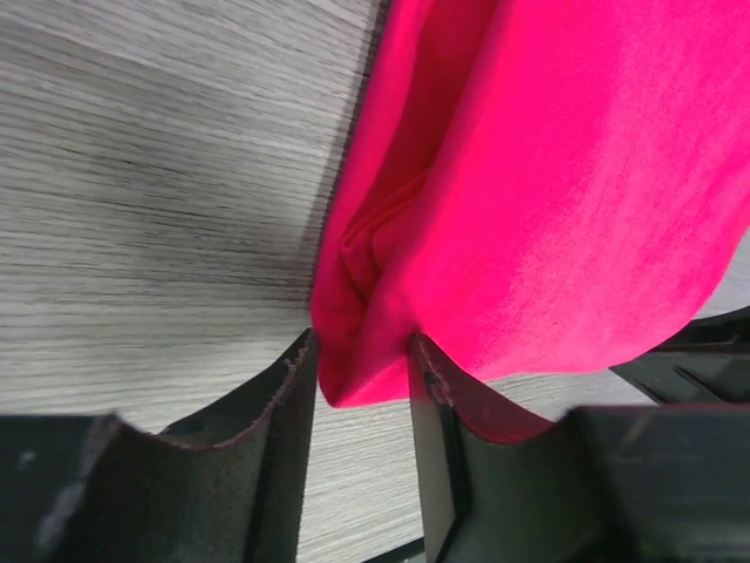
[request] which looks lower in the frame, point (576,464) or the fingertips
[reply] Point (576,464).
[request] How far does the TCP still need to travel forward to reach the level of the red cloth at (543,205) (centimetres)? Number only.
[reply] 3.4
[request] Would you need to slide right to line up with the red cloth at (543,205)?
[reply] Yes.
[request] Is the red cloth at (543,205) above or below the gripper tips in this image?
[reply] Above.
